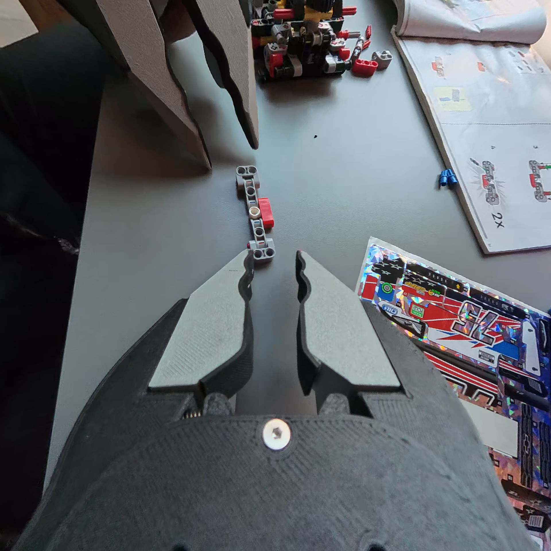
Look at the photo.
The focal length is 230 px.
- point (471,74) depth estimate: 24.8 cm.
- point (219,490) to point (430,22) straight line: 41.0 cm.
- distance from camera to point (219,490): 4.2 cm.
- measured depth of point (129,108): 18.1 cm.
